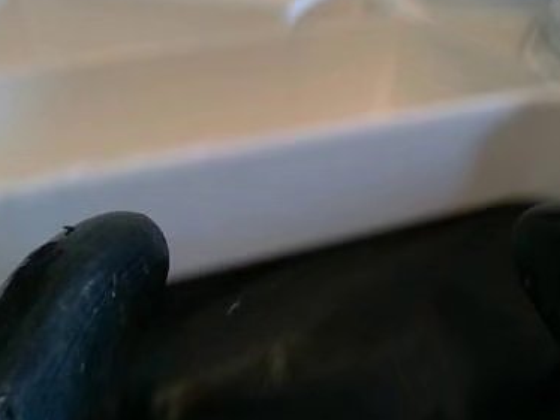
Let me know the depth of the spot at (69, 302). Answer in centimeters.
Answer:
roughly 7.0 centimeters
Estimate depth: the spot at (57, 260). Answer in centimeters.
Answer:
roughly 7.5 centimeters
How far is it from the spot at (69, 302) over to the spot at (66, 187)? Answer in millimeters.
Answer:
roughly 49 millimeters
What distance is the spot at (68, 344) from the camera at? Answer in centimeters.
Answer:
roughly 6.7 centimeters
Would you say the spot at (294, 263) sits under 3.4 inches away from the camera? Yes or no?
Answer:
no
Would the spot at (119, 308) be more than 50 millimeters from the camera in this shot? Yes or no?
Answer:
yes
